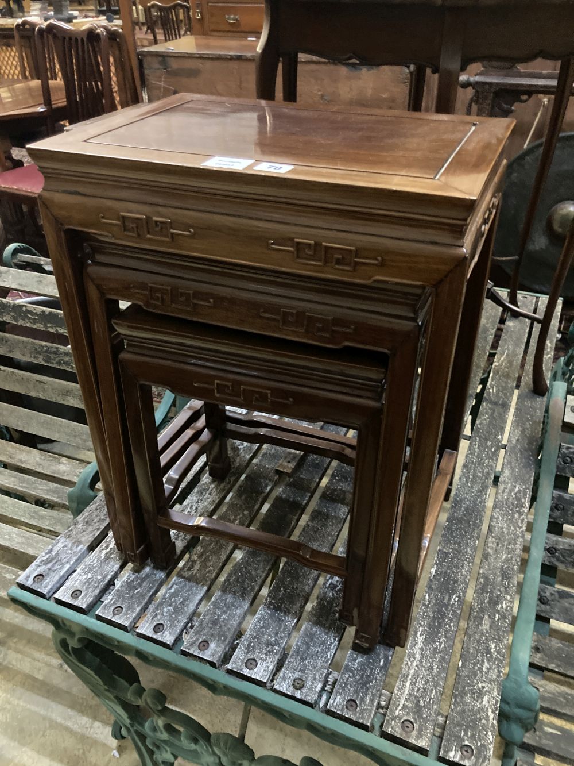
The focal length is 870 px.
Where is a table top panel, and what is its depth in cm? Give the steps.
Pixel: (300, 137)
Opposite edges: (89, 140), (462, 143)
Size in the image = sqrt((462 - 89)^2 + (143 - 140)^2) = 373 px
True size ≈ 45.0 cm
Distance = focal length * true size / size in the image = 870 * 45.0 / 373 = 105.0 cm
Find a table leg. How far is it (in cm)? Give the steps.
Pixel: (425, 448)
Opposite edges: (394, 644), (458, 264)
Size in the image = sqrt((458 - 394)^2 + (644 - 264)^2) = 385 px
True size ≈ 44.6 cm
Distance = focal length * true size / size in the image = 870 * 44.6 / 385 = 100.8 cm
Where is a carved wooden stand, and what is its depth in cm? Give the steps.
Pixel: (283, 283)
Opposite edges: (142, 106), (433, 524)
Size in the image = sqrt((433 - 142)^2 + (524 - 106)^2) = 509 px
True size ≈ 58.4 cm
Distance = focal length * true size / size in the image = 870 * 58.4 / 509 = 99.8 cm
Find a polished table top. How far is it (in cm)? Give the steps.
Pixel: (294, 143)
Opposite edges: (30, 147), (493, 158)
Size in the image = sqrt((493 - 30)^2 + (158 - 147)^2) = 463 px
True size ≈ 53.5 cm
Distance = focal length * true size / size in the image = 870 * 53.5 / 463 = 100.5 cm
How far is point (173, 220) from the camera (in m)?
0.955
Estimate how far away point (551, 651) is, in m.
1.364
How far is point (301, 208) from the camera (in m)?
0.906
